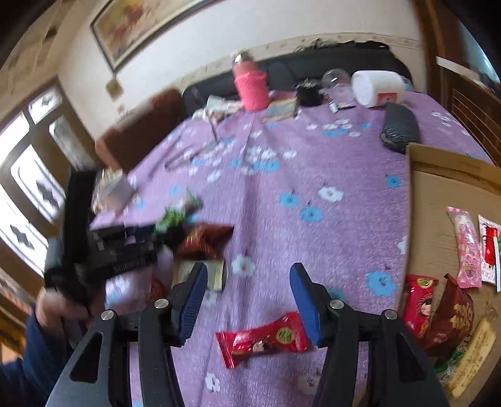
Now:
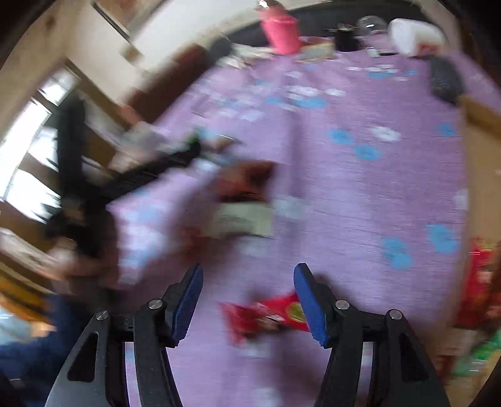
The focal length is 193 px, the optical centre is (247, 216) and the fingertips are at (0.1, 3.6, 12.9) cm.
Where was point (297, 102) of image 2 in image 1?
[253, 165]
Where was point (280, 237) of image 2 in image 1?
[233, 291]
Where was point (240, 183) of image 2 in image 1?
[199, 244]
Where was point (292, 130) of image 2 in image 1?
[246, 193]
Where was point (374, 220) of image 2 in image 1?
[313, 275]
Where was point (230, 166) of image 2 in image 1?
[191, 225]
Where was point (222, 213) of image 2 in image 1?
[183, 268]
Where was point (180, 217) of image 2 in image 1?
[147, 270]
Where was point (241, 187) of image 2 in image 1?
[200, 247]
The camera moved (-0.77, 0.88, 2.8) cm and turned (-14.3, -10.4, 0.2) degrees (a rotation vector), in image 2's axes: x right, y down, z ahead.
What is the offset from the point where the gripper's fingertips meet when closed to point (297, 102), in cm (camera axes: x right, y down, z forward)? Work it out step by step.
Same point in image 1: (253, 165)
Lens distortion: too large to triangulate
Depth ≈ 21.4 cm
Right of the camera ≈ 6.5 cm
Down from the camera ≈ -14.9 cm
From the fingertips = (right, down, depth) − fingertips = (6.5, -14.9, 21.4) − (0.1, 3.6, 12.9) = (6.4, -18.5, 8.5) cm
Is that point where the fingertips would close? no
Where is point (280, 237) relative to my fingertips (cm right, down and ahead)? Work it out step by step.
Same point in image 1: (233, 291)
Lens distortion: too large to triangulate
Depth ≈ 14.4 cm
Right of the camera = (x − centre x) × depth / focal length = (280 − 247) × 14.4 / 193 = 2.5 cm
Down from the camera = (y − centre y) × depth / focal length = (237 − 216) × 14.4 / 193 = 1.6 cm
From the fingertips = (right, down, depth) − fingertips = (2.5, 1.6, 14.4) − (0.1, 3.6, 12.9) = (2.4, -2.0, 1.5) cm
Is that point where the fingertips would close? no
